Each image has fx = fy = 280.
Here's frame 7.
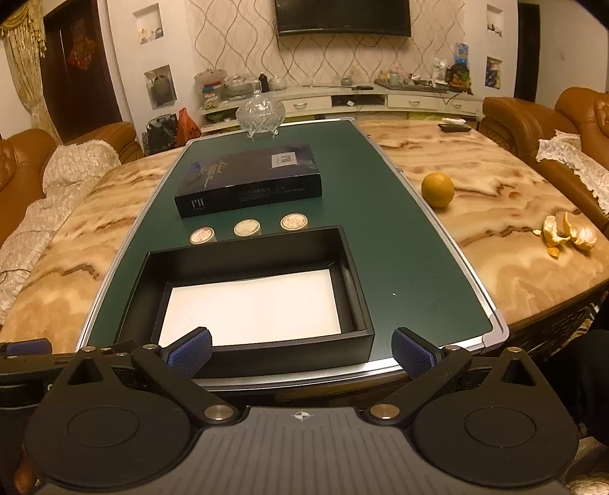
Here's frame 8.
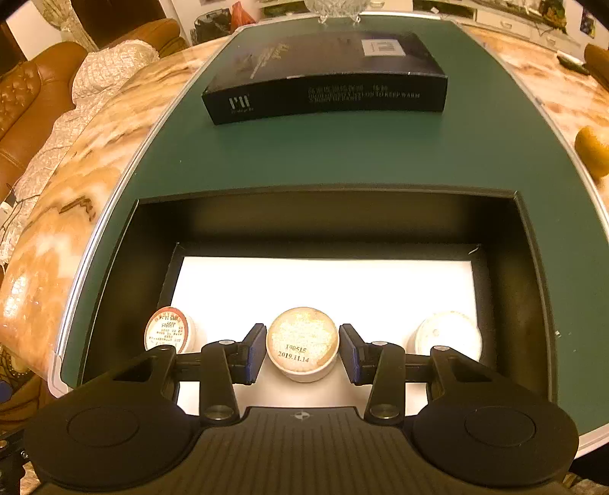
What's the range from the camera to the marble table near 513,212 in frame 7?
47.1 cm.
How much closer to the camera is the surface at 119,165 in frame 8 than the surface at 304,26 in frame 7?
126.8 cm.
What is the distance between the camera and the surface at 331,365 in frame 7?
27.7 cm.
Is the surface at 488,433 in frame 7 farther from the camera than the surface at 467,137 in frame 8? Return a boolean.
False
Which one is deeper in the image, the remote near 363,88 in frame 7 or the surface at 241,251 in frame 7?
The remote near 363,88 in frame 7.
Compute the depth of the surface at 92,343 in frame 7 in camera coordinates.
31.9 cm.
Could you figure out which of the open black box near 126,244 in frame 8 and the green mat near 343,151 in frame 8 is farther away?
The green mat.
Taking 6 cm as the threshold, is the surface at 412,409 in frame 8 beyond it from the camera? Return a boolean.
True
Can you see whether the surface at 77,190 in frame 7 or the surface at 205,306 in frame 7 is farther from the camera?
The surface at 77,190 in frame 7.
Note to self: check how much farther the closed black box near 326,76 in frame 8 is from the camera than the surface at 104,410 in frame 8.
20.2 cm.
